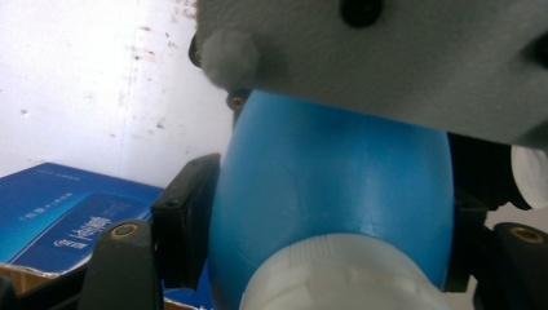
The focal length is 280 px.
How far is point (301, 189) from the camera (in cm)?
6.9
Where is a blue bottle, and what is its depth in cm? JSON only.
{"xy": [331, 171], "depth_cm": 6.8}
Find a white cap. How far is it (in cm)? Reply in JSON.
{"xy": [339, 270], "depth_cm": 5.5}
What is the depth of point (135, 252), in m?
0.065
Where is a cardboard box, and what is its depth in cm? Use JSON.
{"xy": [63, 202], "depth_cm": 26.6}
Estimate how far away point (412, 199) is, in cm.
7.0
